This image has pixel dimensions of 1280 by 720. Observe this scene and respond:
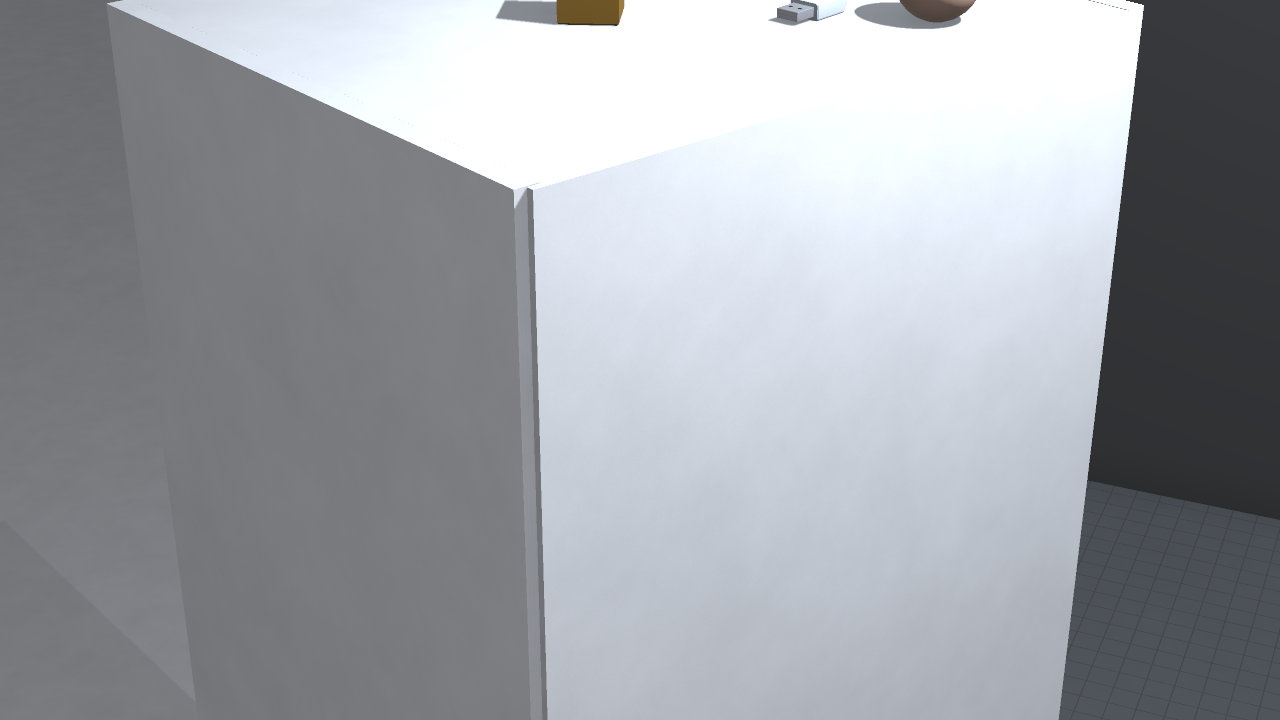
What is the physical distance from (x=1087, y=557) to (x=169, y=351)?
0.741 m

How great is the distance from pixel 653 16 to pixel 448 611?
0.285 metres

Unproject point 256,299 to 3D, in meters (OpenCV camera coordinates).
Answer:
(-0.172, -0.027, 0.850)

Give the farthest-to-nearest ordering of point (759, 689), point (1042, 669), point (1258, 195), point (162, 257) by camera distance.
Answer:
1. point (1258, 195)
2. point (1042, 669)
3. point (162, 257)
4. point (759, 689)

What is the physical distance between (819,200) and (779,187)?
1.02 inches

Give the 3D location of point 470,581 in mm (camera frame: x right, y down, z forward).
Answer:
(-69, 91, 773)

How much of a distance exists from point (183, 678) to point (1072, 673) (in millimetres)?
1593

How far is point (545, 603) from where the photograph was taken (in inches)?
29.30

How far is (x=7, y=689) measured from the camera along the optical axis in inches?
99.85

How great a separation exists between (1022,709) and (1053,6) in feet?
1.250

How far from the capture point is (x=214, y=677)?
3.364 feet

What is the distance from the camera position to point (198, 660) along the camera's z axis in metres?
1.036

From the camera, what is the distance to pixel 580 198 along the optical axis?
68.3cm

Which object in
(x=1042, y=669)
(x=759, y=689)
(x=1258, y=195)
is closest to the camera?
(x=759, y=689)

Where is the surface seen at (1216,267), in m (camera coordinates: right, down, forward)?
(0.423, -0.068, 1.386)

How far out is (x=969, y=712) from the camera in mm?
985

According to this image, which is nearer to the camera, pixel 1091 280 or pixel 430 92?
pixel 430 92

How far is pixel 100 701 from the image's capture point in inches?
98.90

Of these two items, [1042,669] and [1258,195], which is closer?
[1042,669]

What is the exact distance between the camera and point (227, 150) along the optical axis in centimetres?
82.9

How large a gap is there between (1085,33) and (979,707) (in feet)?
1.175

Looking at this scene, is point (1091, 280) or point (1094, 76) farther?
point (1091, 280)

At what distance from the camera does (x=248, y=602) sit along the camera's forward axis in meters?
0.959
